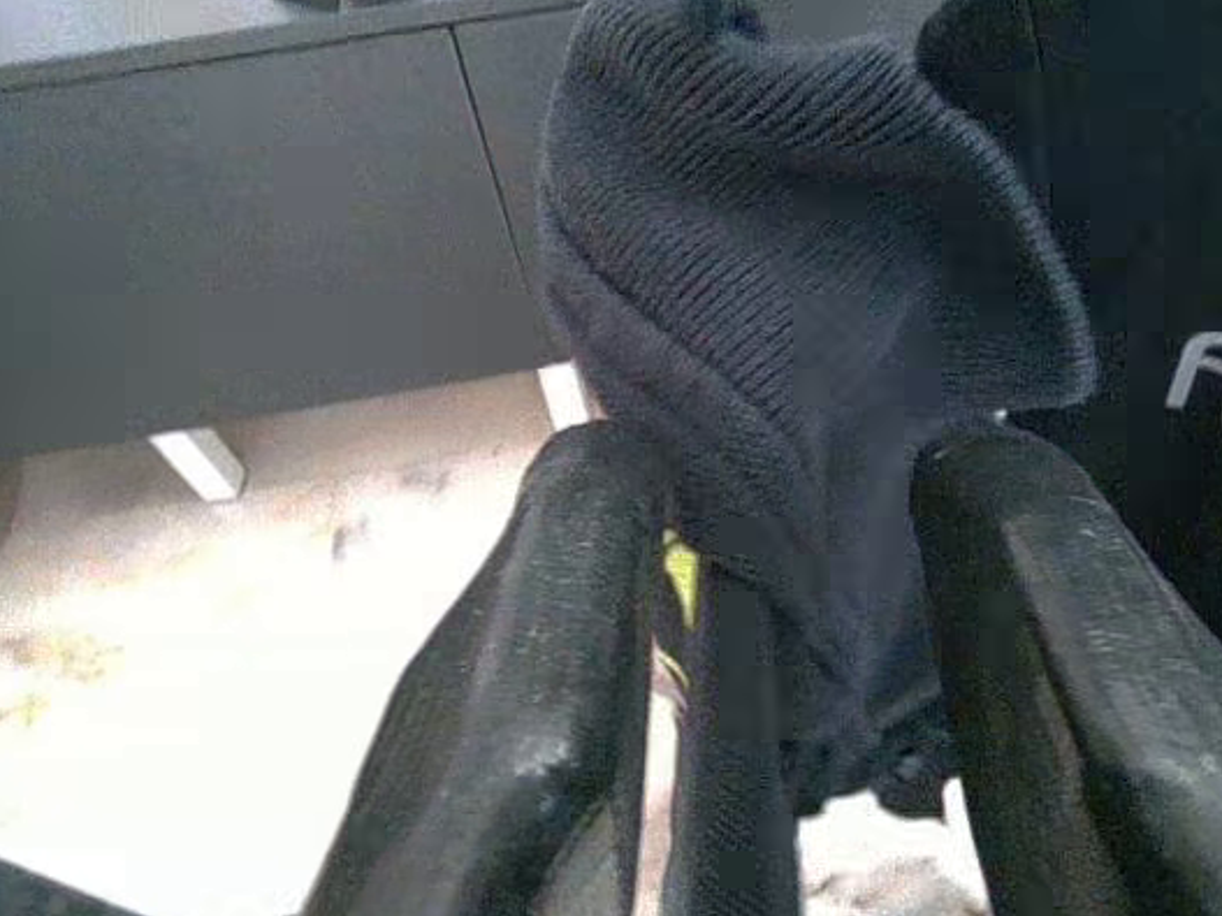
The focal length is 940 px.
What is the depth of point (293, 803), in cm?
73.5
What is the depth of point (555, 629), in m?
0.061
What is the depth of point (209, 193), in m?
0.581
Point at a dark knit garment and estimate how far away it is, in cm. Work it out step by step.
Position in the image: (803, 267)
Edge pixels: (643, 427), (1045, 229)
Size in the image = sqrt((1045 - 643)^2 + (427 - 229)^2) = 448 px
Physical size: about 4.3 cm
Distance from the camera = focal length * physical size / size in the image = 940 * 4.3 / 448 = 9.0 cm
